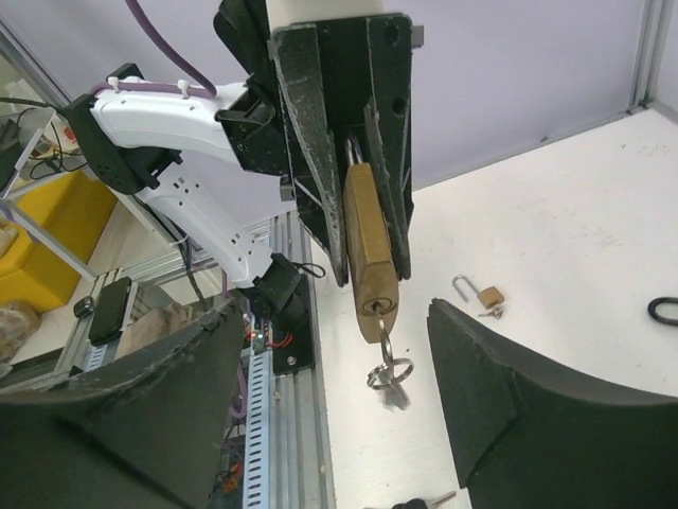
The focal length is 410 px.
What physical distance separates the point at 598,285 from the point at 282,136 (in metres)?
0.495

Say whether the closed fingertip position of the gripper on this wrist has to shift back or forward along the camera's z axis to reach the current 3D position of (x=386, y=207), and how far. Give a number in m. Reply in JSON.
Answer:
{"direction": "forward", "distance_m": 0.033}

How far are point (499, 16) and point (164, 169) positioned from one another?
0.612 metres

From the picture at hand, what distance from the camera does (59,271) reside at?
95.11 inches

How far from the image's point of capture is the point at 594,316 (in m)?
0.547

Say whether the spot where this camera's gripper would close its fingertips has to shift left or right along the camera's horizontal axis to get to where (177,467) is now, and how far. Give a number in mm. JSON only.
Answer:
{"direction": "left", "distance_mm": 34}

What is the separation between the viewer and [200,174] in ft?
2.799

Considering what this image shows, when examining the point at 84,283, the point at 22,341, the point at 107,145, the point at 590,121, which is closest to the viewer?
the point at 107,145

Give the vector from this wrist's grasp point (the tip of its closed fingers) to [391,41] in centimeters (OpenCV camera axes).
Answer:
(2.5, -11.8, 4.1)

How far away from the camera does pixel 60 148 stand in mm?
723

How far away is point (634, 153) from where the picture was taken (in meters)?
0.713

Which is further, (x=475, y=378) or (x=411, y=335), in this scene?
(x=411, y=335)

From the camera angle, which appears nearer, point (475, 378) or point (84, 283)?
point (475, 378)

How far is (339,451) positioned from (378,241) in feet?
1.553

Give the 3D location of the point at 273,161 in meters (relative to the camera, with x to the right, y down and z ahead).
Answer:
(-0.057, -0.082, 0.352)

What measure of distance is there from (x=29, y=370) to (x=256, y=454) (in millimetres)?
2166

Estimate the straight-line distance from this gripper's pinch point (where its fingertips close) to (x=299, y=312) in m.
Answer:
0.547

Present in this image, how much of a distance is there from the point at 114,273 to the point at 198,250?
0.788 feet

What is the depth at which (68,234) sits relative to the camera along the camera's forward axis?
2564mm

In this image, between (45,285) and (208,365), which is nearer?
(208,365)

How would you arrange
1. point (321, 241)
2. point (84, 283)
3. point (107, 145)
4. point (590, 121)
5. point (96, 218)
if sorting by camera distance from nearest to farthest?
point (321, 241), point (107, 145), point (590, 121), point (84, 283), point (96, 218)

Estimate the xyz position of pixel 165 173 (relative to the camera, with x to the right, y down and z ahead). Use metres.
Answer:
(-0.213, -0.102, 0.501)

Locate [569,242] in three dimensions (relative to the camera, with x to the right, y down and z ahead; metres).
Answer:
(0.356, -0.023, 0.637)

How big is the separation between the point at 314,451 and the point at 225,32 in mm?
500

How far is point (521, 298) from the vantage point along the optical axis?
600mm

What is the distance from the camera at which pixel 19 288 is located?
228.2 cm

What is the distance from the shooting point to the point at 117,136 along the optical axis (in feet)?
1.414
